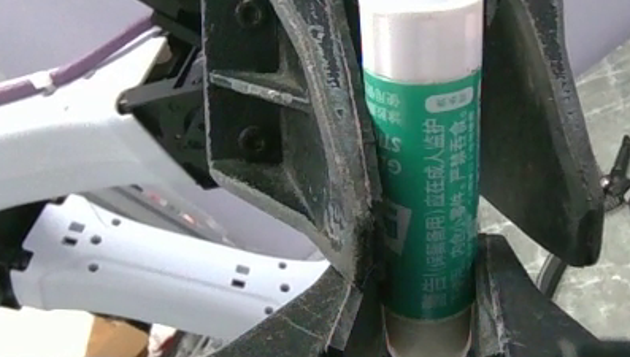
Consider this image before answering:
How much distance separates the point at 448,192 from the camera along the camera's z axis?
114 mm

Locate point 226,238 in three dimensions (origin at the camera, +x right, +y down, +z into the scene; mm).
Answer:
(-98, 70, 844)

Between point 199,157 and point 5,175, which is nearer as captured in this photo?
point 199,157

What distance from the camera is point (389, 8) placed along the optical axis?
0.101 m

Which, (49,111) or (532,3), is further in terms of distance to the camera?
(49,111)

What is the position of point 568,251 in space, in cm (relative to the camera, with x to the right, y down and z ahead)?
(4.5, 1.3, 11.8)

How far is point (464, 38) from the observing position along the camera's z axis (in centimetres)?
10.2

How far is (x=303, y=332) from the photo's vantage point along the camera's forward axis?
0.303ft

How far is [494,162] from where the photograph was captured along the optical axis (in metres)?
0.149

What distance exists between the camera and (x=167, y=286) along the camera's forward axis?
45.5 centimetres

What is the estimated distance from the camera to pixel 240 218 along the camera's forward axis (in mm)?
830

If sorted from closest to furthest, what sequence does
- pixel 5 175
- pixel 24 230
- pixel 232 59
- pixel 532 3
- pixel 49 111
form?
1. pixel 532 3
2. pixel 232 59
3. pixel 49 111
4. pixel 5 175
5. pixel 24 230

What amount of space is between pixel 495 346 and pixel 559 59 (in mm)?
66

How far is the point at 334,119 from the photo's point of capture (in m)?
0.118

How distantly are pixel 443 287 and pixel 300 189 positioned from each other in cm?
4.4

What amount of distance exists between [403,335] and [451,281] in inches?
0.62

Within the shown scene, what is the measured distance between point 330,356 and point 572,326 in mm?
31

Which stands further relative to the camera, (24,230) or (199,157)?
(24,230)

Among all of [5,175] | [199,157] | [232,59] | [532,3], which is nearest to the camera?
[532,3]

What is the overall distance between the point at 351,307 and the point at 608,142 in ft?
1.755

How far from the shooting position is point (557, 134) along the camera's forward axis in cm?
12.1

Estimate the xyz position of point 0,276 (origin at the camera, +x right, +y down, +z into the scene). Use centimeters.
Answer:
(-17.9, 5.7, 45.1)
